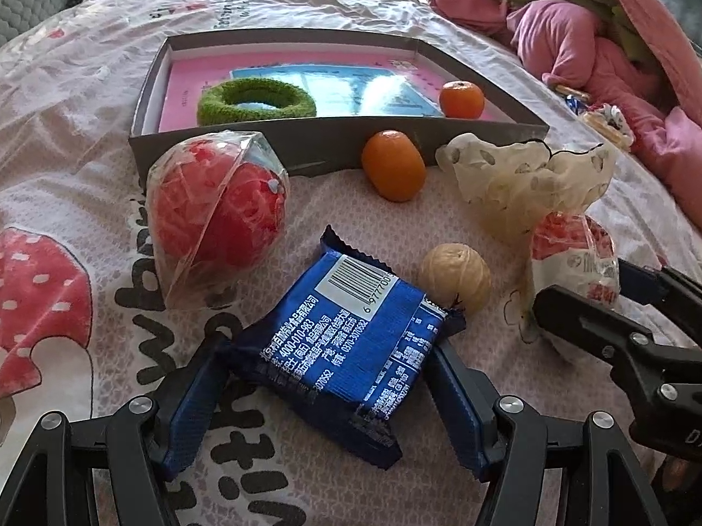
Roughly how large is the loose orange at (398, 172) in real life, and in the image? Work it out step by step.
Physical size ≈ 3.9 cm
Endpoints: (373, 135), (415, 197)
Size in pixels = √((415 - 373)² + (197 - 135)²) = 75 px
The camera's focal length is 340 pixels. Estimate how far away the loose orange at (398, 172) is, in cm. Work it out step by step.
Distance from the camera = focal length · physical size / size in pixels = 340 · 3.9 / 75 = 17.7 cm
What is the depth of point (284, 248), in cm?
14.0
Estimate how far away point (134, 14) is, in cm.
40.3
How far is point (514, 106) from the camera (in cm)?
25.9
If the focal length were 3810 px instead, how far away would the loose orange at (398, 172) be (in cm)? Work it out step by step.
Distance from the camera = focal length · physical size / size in pixels = 3810 · 3.9 / 75 = 198.1 cm
